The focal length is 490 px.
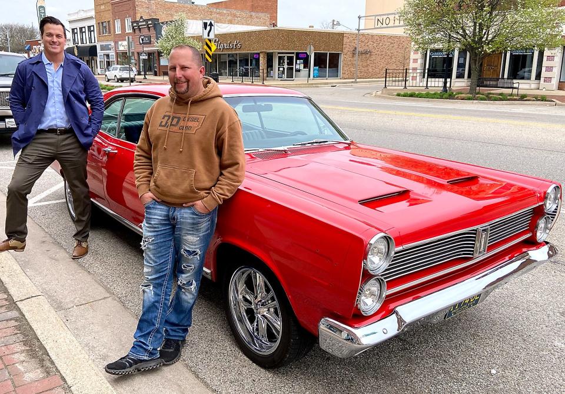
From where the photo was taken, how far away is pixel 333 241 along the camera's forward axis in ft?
7.92

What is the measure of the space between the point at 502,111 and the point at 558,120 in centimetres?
386

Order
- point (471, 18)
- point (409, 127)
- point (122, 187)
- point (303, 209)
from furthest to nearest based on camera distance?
point (471, 18)
point (409, 127)
point (122, 187)
point (303, 209)

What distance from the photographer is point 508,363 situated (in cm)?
312

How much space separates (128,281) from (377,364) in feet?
7.60

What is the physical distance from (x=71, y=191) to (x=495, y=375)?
4076 mm

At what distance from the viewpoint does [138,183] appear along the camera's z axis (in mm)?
3047

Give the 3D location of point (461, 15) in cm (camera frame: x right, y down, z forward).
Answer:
(895, -907, 2444)

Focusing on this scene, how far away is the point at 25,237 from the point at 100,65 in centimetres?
7249

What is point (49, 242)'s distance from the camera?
5234 mm

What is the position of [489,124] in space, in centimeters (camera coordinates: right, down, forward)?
(609, -214, 1437)

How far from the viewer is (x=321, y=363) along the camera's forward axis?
3141 mm

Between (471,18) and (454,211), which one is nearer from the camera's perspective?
(454,211)

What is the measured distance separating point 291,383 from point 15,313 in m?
2.17

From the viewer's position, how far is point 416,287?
2.74 meters

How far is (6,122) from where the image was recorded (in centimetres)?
1035

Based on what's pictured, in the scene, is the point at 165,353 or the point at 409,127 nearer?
the point at 165,353

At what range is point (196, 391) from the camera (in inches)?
111

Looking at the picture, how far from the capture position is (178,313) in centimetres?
313

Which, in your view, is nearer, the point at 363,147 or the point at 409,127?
the point at 363,147

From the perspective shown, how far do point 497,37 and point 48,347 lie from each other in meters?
25.8

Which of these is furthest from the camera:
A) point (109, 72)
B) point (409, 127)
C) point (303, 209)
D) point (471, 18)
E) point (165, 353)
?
point (109, 72)

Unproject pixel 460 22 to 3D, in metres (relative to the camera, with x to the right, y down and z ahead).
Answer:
(9.00, -8.85, 24.72)
